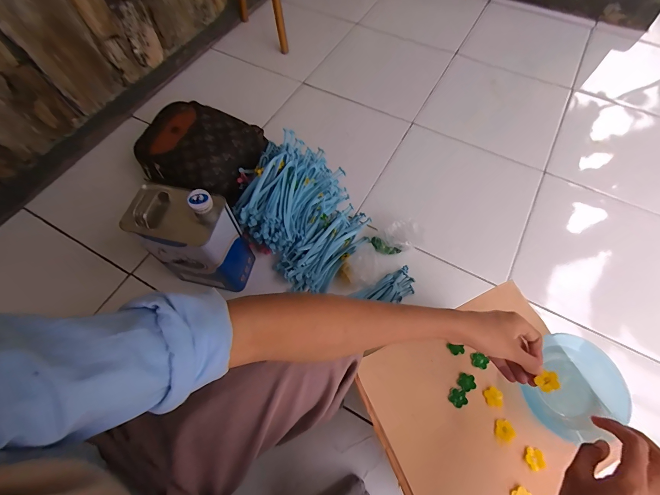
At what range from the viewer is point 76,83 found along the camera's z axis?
0.816m

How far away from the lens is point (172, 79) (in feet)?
3.355

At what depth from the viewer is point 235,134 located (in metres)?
0.779

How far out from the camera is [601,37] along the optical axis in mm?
1188

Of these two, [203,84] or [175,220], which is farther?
[203,84]

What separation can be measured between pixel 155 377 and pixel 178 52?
115.2cm

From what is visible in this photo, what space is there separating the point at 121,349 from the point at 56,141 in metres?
0.928

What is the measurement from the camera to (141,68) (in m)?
0.934

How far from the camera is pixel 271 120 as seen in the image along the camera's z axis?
96.6cm

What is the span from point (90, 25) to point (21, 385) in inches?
39.26

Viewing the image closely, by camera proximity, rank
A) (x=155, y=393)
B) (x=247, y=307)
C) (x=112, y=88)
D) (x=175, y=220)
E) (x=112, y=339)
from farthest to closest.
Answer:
(x=112, y=88), (x=175, y=220), (x=247, y=307), (x=155, y=393), (x=112, y=339)

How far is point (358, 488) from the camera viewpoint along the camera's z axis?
552 millimetres

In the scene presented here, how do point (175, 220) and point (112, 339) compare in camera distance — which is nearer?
point (112, 339)

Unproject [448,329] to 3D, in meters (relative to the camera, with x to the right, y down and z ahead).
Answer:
(0.122, 0.085, 0.329)

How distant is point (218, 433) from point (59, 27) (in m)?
0.965

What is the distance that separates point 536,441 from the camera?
394 millimetres

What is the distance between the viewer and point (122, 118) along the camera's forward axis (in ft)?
3.017

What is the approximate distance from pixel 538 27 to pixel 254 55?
100.5 centimetres

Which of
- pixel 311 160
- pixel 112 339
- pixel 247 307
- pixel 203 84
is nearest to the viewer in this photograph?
pixel 112 339

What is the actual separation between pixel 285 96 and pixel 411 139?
16.55 inches

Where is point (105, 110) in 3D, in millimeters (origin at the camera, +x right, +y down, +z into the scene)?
(-623, -380, 888)

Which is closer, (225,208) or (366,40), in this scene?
(225,208)

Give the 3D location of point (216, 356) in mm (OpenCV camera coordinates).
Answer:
(-84, 80, 235)
